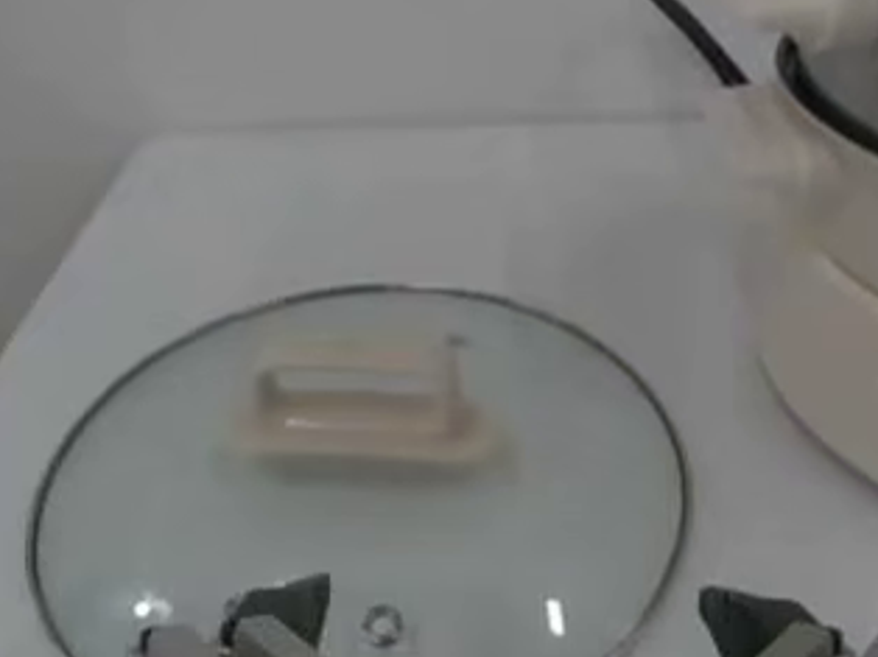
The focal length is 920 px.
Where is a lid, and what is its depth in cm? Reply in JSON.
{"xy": [398, 440], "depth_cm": 38.4}
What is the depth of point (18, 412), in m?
0.456
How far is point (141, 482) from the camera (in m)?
0.406
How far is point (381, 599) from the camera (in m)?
0.355
